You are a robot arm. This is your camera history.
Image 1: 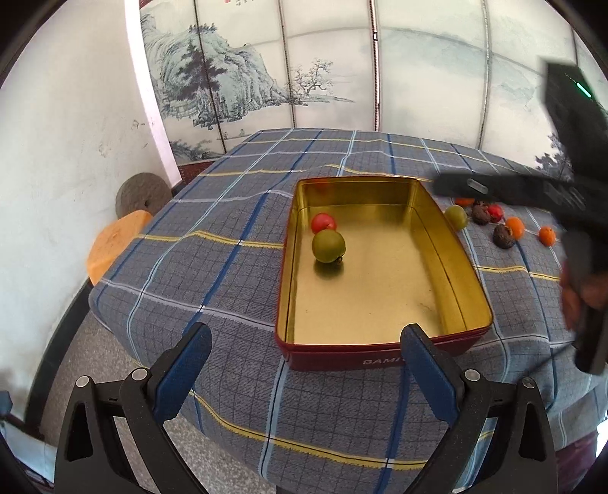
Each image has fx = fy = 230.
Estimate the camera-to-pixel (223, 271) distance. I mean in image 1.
Measured from the camera, pixel (223, 271) is 0.267 m away.
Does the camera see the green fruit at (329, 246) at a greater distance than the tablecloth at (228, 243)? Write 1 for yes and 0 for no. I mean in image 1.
0
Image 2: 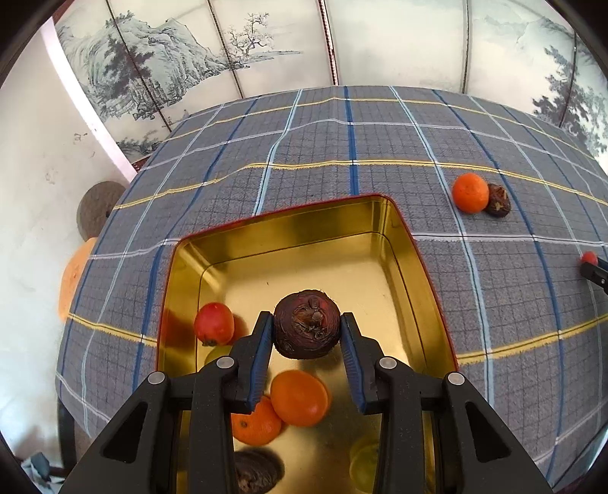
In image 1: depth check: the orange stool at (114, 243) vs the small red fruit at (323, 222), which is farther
Comparing the small red fruit at (323, 222) and the orange stool at (114, 243), the more distant object is the orange stool.
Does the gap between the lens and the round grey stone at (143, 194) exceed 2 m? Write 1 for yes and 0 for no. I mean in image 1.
0
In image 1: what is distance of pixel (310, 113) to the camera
The range from the camera to pixel (310, 113) is 1.023 m.
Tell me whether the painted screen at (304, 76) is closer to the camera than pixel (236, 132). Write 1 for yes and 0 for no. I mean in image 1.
1
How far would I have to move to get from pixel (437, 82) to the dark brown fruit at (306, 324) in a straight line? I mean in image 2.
The segment joining pixel (437, 82) and the dark brown fruit at (306, 324) has a length of 0.928 m.
